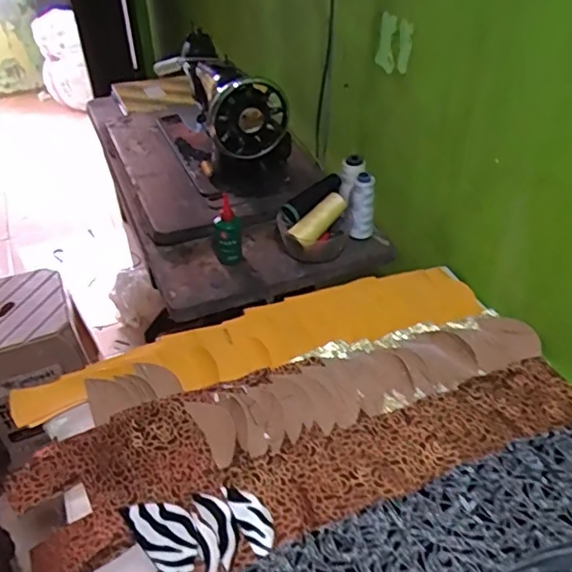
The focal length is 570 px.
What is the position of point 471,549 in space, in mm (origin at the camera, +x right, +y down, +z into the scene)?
(180, 255, 548)

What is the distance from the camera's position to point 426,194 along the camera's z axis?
0.92 metres

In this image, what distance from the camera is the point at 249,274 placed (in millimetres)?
909

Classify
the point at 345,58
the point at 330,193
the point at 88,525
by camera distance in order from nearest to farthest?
the point at 88,525
the point at 330,193
the point at 345,58

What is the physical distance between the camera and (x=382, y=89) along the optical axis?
0.98 meters

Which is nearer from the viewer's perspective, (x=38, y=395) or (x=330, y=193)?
(x=38, y=395)

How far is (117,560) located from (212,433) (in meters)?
0.17

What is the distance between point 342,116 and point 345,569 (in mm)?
833

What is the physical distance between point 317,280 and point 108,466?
17.24 inches

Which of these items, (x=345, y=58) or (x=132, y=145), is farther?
(x=132, y=145)

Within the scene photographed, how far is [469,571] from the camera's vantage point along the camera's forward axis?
0.53 meters

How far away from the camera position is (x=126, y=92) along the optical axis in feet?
5.00

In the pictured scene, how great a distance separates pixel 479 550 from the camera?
0.55 m

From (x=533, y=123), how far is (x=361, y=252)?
1.127 ft

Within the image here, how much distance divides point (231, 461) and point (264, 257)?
1.421ft

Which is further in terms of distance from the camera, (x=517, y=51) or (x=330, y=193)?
(x=330, y=193)

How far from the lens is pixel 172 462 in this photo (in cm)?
64.0

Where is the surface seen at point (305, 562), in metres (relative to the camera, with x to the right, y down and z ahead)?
(0.018, 0.263, 0.539)

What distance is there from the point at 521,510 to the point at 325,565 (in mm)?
208

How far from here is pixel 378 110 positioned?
995mm

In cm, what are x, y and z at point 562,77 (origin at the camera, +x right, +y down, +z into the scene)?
(31.6, -23.8, 64.7)

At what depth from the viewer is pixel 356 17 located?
102.1 centimetres

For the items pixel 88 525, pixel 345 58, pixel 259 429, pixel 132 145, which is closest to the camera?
pixel 88 525
